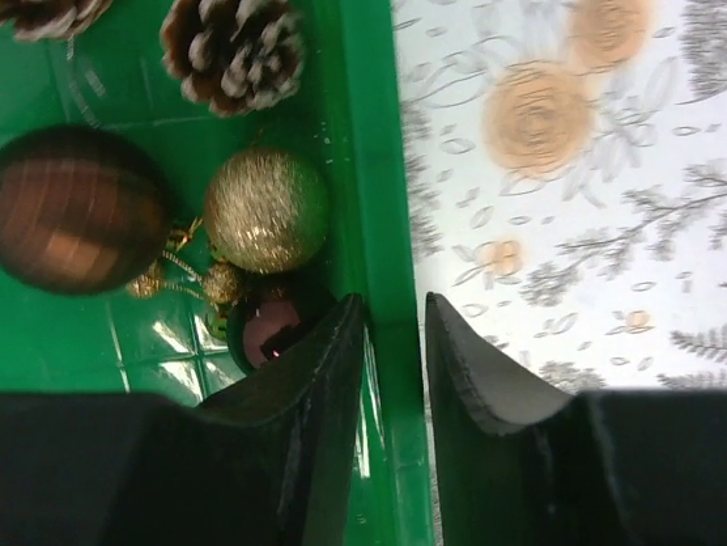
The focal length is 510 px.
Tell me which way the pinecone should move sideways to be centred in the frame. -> right
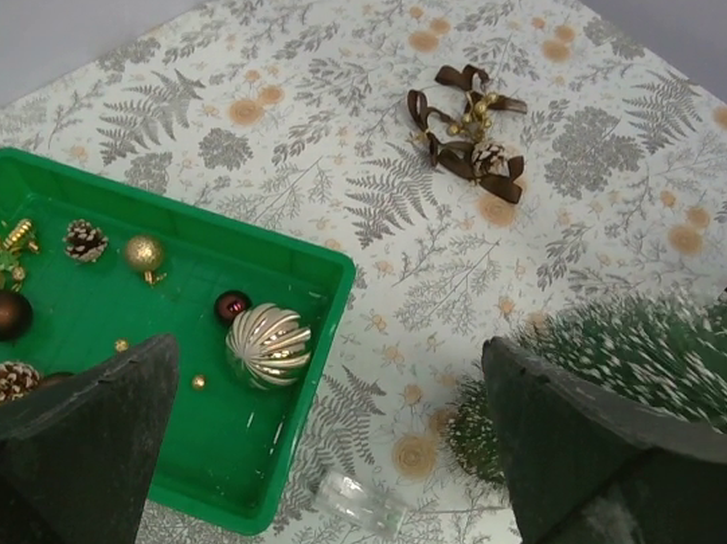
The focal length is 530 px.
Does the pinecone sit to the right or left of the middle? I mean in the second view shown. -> left
